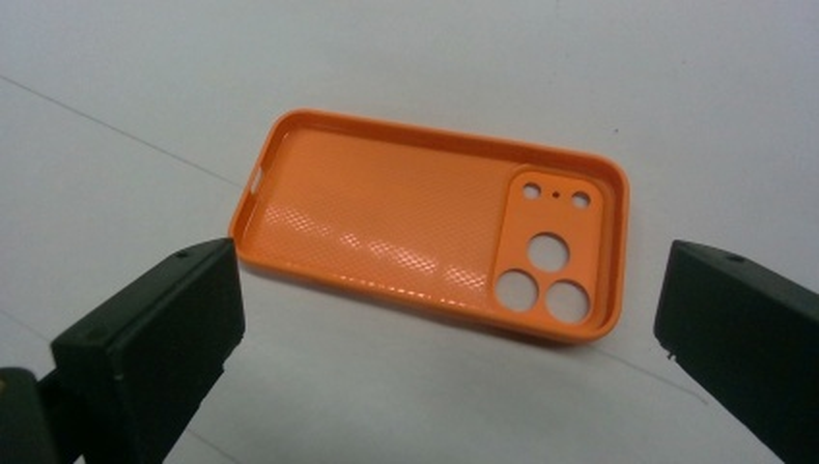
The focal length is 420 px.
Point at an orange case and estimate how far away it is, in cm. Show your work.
Pixel: (385, 209)
Opposite edges: (250, 178), (622, 258)
Apparent size = √((622 - 250)² + (258 - 178)²) = 381 px
True size ≈ 15.7 cm
Distance = focal length · true size / apparent size = 420 · 15.7 / 381 = 17.3 cm
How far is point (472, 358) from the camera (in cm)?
15.9
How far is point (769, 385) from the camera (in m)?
0.067
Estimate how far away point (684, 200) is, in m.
0.176
